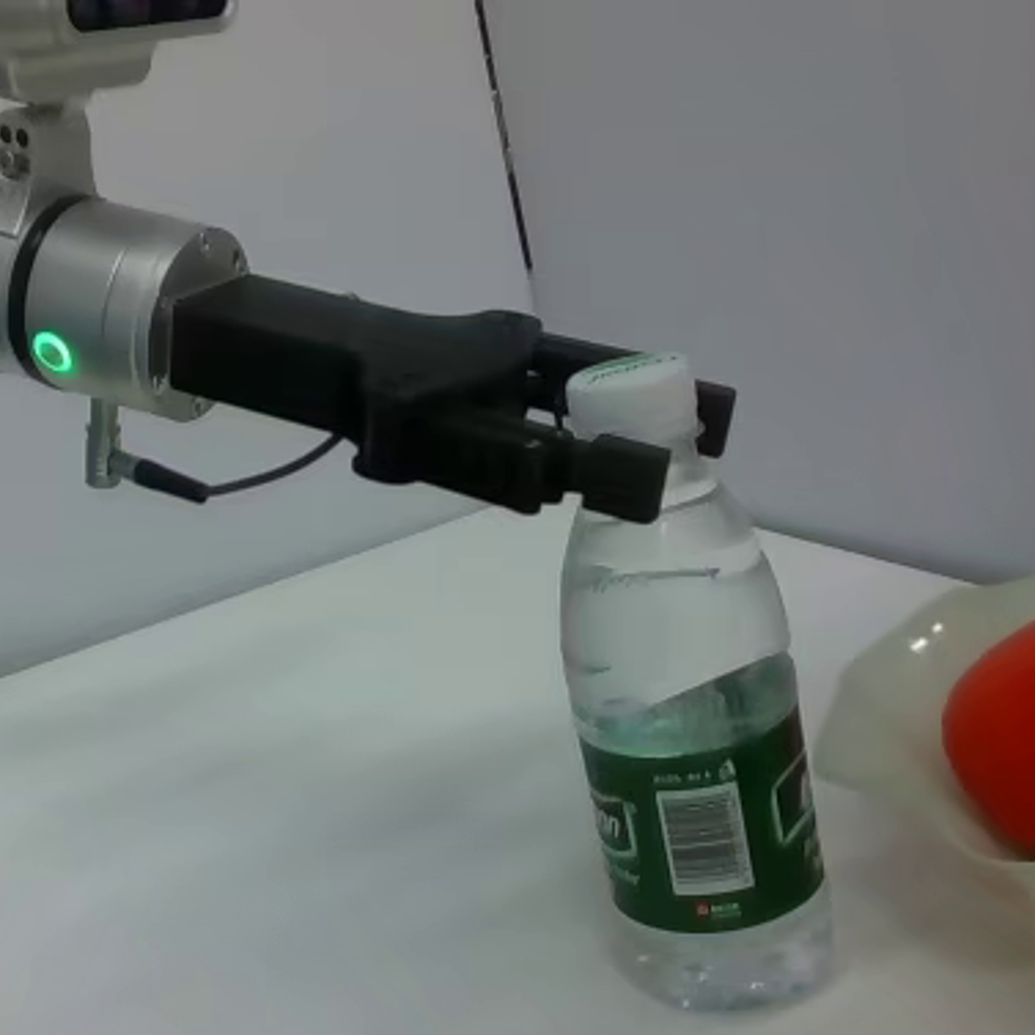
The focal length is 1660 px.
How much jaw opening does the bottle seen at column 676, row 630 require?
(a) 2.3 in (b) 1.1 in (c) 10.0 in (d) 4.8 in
a

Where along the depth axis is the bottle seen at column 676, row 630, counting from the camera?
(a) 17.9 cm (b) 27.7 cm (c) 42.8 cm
c

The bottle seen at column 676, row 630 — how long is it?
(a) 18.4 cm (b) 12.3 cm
a

